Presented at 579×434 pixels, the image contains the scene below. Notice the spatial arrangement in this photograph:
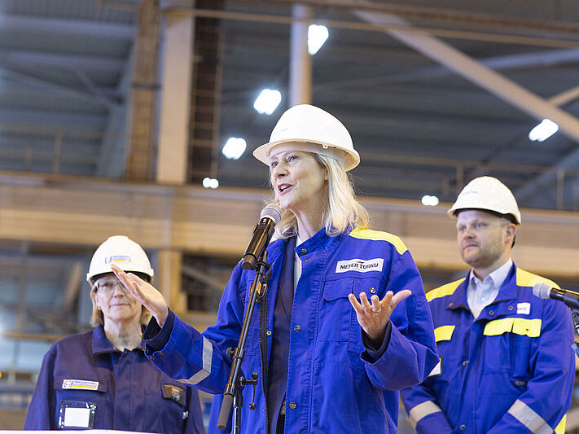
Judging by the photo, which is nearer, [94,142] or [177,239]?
[177,239]

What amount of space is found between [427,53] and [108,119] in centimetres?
961

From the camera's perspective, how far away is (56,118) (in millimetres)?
19502

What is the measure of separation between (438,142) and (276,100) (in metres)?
6.24

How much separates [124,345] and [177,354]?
1.59m

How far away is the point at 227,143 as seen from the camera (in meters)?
17.1

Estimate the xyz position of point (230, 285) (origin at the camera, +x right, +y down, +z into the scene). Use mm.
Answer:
(-220, 253, 3052)

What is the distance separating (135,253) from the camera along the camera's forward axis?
180 inches

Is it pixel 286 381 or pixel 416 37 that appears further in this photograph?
pixel 416 37

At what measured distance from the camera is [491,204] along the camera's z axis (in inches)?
165

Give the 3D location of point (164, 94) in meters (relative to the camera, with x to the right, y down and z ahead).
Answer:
(-1.81, -1.77, 11.98)

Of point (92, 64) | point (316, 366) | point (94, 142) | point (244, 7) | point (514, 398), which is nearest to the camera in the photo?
point (316, 366)

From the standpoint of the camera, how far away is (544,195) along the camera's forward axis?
22251 millimetres

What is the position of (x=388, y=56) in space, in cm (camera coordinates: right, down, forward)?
(189, -308, 1586)

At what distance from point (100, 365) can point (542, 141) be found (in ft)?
59.4

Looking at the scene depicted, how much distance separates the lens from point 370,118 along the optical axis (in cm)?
1955

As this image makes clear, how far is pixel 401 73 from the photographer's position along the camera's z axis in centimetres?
1594

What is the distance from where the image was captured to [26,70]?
1702cm

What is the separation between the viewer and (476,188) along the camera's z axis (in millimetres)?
4276

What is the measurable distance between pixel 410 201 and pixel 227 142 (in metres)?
6.18

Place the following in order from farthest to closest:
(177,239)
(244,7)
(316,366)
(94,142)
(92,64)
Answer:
(94,142) → (92,64) → (244,7) → (177,239) → (316,366)

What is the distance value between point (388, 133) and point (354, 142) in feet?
3.00

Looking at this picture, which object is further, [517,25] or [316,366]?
[517,25]
